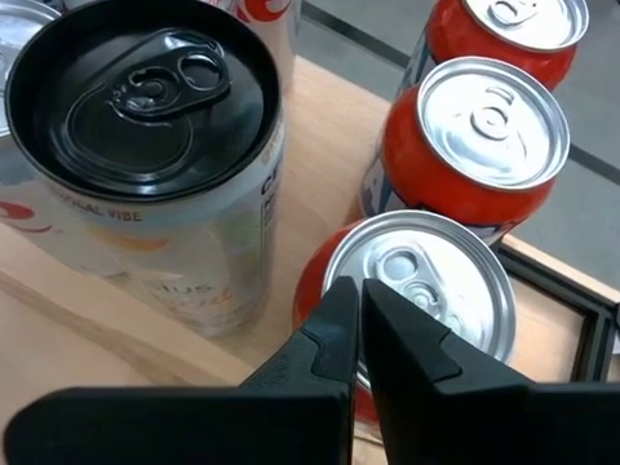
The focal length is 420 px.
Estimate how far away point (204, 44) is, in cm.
9.4
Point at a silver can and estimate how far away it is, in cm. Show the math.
Position in the image: (411, 249)
Opposite edges: (343, 239), (514, 305)
Size in pixels = sqrt((514 - 343)**2 + (305 - 239)**2) = 183 px
Physical size ~ 5.4 cm
Depth = focal length * physical size / size in pixels = 420 * 5.4 / 183 = 12.4 cm
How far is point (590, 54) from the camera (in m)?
1.798
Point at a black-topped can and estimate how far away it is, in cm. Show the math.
Position in the image: (144, 107)
Opposite edges: (89, 229), (269, 55)
Size in pixels = sqrt((269 - 89)**2 + (229 - 55)**2) = 250 px
Physical size ~ 5.4 cm
Depth = focal length * physical size / size in pixels = 420 * 5.4 / 250 = 9.1 cm
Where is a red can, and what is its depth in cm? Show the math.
Position in the image: (526, 32)
Opposite edges: (415, 47), (578, 41)
Size in pixels = sqrt((578 - 415)**2 + (47 - 41)**2) = 163 px
Physical size ~ 6.5 cm
Depth = focal length * physical size / size in pixels = 420 * 6.5 / 163 = 16.7 cm
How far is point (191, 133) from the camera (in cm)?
8.5
